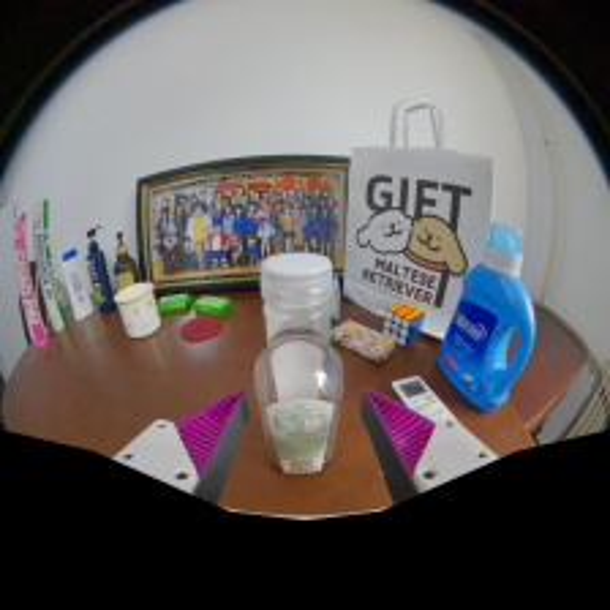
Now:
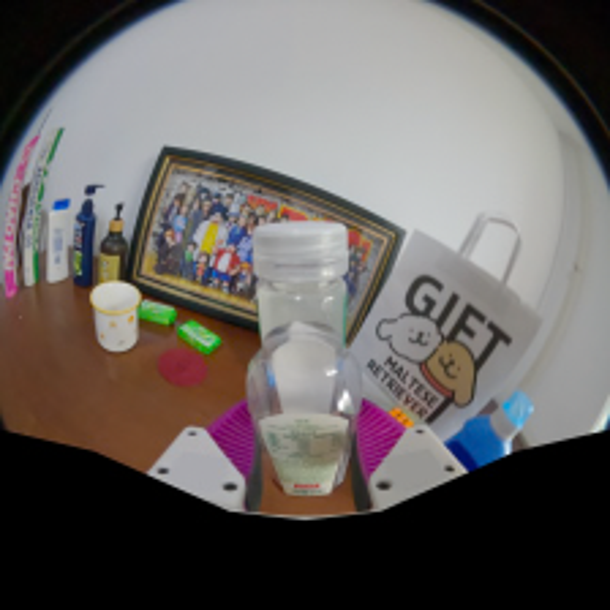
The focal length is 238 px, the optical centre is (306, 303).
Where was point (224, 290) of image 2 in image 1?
[224, 265]
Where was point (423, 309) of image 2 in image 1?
[384, 204]
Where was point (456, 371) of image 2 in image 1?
[437, 242]
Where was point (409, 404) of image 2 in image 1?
[412, 294]
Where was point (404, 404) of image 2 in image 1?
[407, 296]
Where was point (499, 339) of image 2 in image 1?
[459, 194]
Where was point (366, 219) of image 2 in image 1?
[320, 163]
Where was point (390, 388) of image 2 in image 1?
[390, 286]
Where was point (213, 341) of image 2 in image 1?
[224, 303]
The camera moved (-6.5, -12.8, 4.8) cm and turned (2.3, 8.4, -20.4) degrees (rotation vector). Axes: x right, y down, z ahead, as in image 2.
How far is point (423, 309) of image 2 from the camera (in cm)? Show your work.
Match in image 1: (384, 204)
Lens distortion: too large to triangulate
Depth by eye ≈ 38.5 cm
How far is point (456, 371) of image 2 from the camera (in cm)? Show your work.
Match in image 1: (437, 242)
Lens distortion: too large to triangulate
Depth by eye ≈ 33.0 cm
